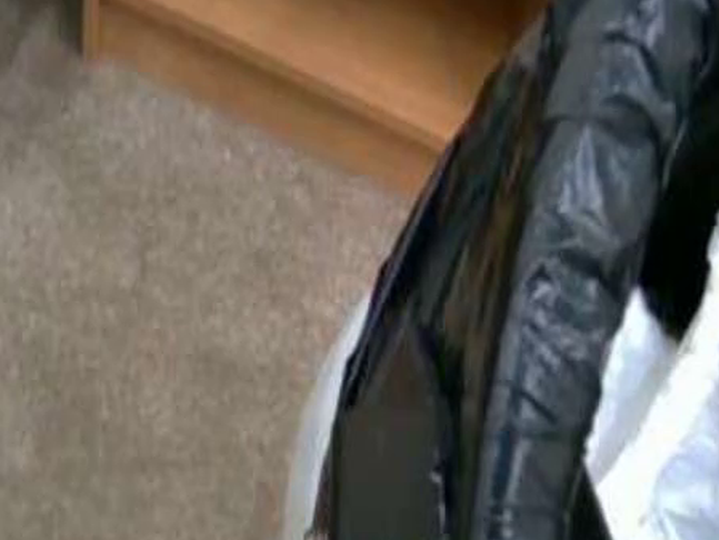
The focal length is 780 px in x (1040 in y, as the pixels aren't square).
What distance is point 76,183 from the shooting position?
641mm

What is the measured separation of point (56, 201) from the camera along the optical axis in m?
0.625

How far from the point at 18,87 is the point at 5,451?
273mm

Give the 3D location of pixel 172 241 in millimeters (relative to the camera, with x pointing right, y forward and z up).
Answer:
(-152, 640, 16)

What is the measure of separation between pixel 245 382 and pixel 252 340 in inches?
1.25

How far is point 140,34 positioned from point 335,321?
0.872 ft

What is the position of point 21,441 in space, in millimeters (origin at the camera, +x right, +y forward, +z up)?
(-223, 510, -85)

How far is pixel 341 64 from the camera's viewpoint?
71.9 cm

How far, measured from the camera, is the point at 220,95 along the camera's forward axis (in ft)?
2.392

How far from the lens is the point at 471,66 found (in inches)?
30.48

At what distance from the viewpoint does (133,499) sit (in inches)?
20.15

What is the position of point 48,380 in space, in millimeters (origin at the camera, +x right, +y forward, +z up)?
(-216, 539, -58)

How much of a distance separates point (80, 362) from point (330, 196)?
261mm

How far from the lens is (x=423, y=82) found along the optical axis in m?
0.743

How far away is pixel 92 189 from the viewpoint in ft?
2.109

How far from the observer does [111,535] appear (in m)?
0.493

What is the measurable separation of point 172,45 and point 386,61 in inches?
7.62

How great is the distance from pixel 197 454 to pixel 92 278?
13.9 cm
